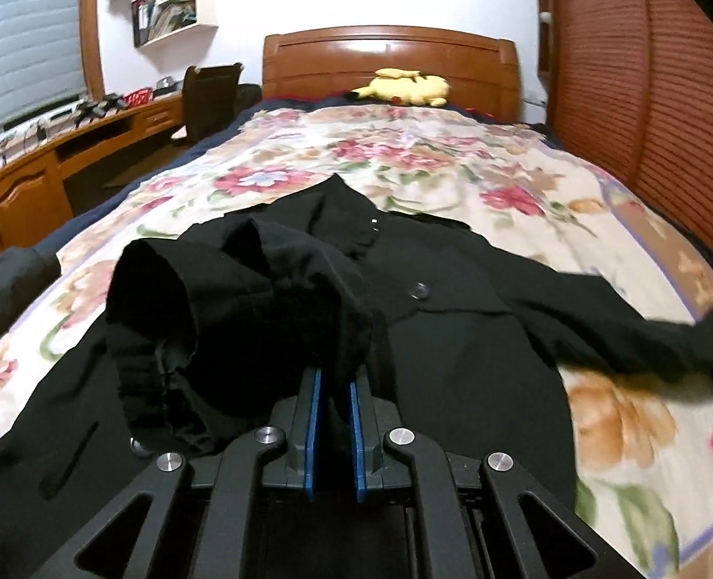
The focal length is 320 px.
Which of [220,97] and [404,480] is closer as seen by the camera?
[404,480]

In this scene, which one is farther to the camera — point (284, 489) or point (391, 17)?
point (391, 17)

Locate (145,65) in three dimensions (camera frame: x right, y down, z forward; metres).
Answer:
(-1.349, -1.472, 1.421)

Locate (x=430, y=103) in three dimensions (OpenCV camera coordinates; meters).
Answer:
(0.378, -0.918, 1.404)

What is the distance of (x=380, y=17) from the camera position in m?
1.315

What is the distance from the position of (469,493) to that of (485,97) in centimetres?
189.2

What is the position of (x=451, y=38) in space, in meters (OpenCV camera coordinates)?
(0.531, -1.340, 1.322)

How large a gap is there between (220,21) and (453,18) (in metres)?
1.340

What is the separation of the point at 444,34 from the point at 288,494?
1.954 m

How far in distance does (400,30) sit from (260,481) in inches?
75.82

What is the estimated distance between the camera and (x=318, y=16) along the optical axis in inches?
52.49

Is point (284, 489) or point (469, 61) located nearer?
point (284, 489)

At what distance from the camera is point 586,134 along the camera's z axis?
2.636 ft

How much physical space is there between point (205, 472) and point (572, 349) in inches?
9.36

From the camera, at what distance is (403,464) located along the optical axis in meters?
0.070

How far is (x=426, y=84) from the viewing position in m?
1.389

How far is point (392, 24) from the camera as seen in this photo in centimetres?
133.1

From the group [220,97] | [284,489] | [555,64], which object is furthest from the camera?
[220,97]

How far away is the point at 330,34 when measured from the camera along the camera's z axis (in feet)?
4.496

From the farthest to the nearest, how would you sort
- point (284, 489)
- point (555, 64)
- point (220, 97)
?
point (220, 97)
point (555, 64)
point (284, 489)

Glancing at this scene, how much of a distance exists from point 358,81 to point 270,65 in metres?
0.509

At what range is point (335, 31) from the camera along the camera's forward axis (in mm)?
1363

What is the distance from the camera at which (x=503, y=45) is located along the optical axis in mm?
1290
